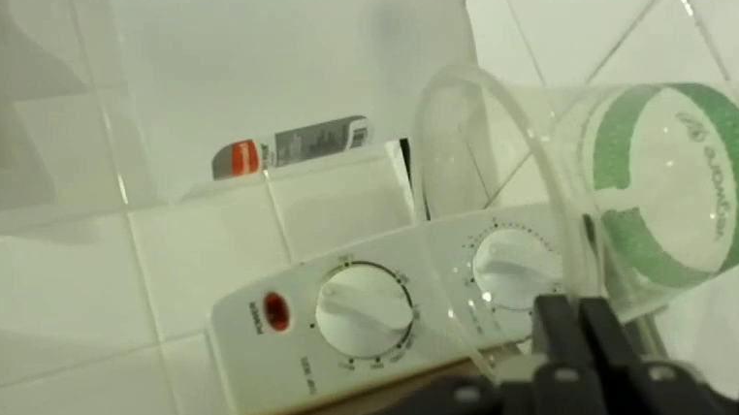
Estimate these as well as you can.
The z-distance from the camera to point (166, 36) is 413 mm.
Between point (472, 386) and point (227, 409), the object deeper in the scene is point (227, 409).
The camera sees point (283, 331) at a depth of 296 mm.
